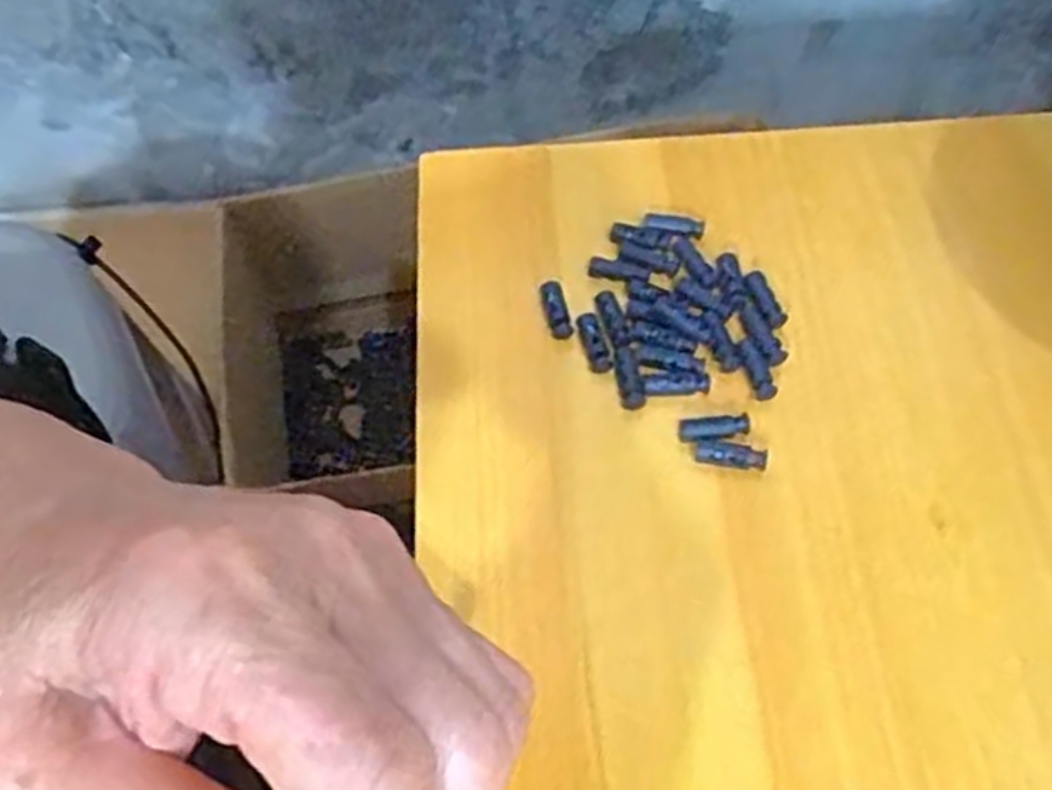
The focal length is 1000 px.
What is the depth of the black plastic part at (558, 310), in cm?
37.0
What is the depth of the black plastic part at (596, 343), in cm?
36.2
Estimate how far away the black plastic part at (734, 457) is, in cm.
33.4
